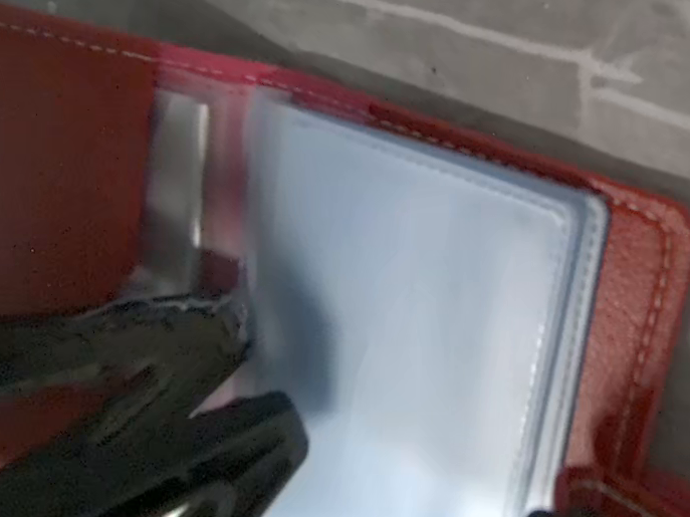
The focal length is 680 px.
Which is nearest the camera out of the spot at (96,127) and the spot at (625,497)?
spot at (625,497)
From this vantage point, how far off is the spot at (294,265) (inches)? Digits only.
5.2
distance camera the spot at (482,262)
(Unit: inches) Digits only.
4.2
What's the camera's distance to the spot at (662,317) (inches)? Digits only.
3.7
